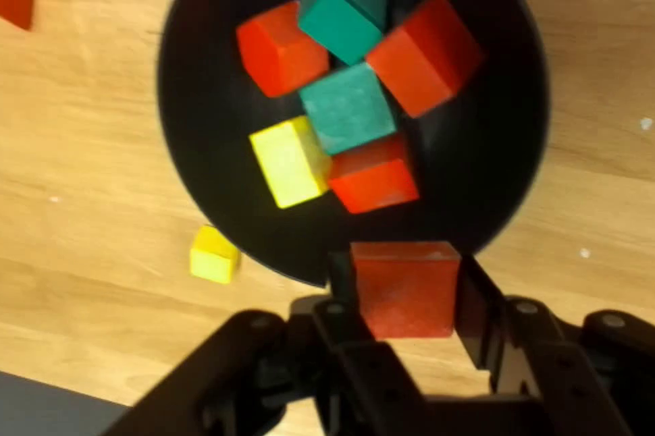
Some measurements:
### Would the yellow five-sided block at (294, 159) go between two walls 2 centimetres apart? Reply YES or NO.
NO

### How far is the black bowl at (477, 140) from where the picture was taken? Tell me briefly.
Estimated at 24.8 centimetres.

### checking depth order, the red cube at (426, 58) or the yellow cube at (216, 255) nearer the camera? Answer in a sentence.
The red cube is closer to the camera.

